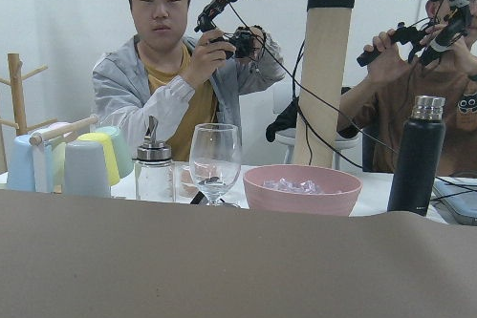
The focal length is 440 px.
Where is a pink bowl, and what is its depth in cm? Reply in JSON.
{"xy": [344, 181], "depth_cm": 77.9}
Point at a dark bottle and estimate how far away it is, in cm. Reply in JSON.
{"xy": [424, 127], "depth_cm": 78.3}
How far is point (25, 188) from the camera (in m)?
0.701
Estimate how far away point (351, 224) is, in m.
0.529
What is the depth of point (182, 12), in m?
1.207
